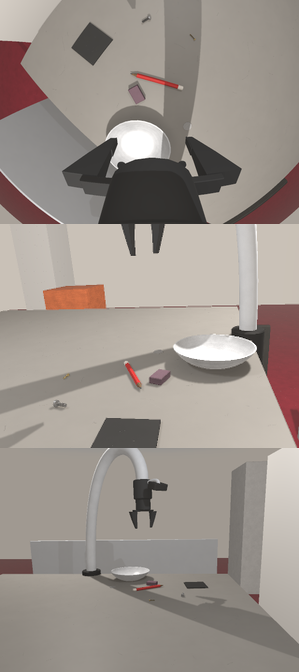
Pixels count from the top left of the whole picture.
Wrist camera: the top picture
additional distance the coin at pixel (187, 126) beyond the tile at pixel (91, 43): 6.7 centimetres
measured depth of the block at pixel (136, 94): 36.1 centimetres
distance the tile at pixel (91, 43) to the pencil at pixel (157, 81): 19.3 centimetres
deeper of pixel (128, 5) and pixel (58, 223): pixel (58, 223)
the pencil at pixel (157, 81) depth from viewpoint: 35.4 centimetres
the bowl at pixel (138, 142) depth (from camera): 41.2 centimetres
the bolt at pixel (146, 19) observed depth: 31.0 centimetres
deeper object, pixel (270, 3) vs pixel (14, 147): pixel (14, 147)
